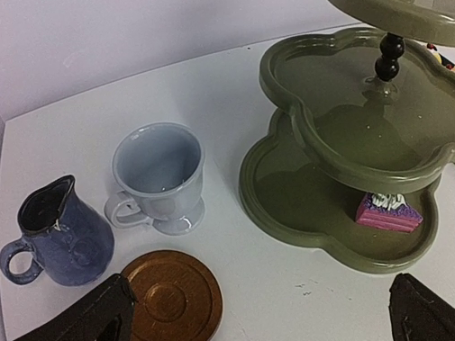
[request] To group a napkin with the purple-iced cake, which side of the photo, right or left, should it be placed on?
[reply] Right
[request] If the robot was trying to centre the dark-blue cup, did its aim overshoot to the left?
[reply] No
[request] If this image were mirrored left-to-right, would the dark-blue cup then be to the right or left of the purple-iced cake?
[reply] Right
